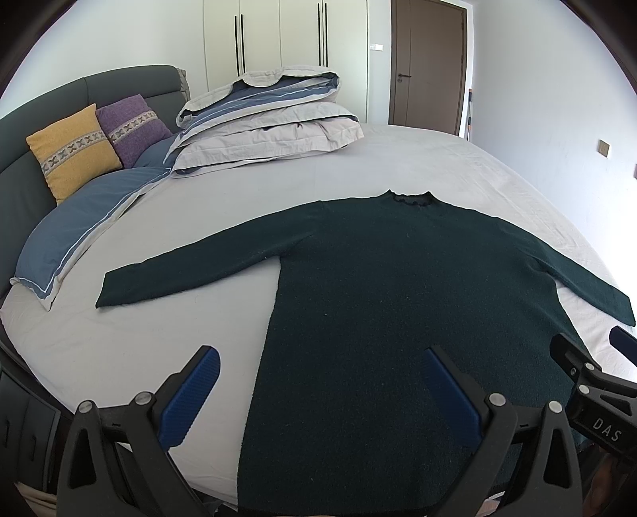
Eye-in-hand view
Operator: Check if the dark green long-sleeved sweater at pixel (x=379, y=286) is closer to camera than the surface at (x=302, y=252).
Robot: yes
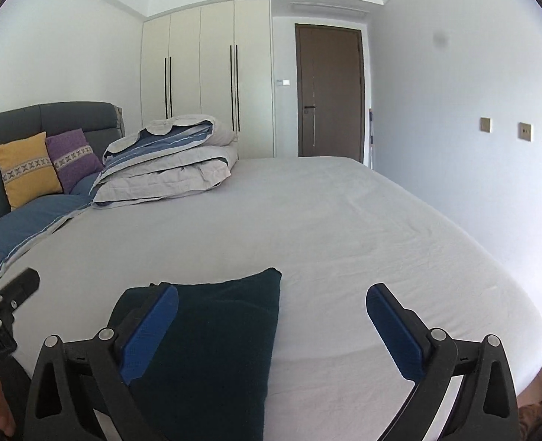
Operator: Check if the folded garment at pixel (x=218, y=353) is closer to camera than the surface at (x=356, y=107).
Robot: yes
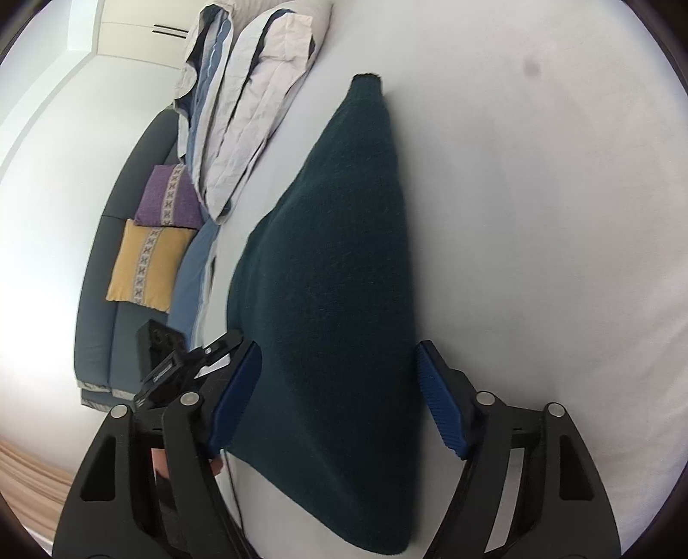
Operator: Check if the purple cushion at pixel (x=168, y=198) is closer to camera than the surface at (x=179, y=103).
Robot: no
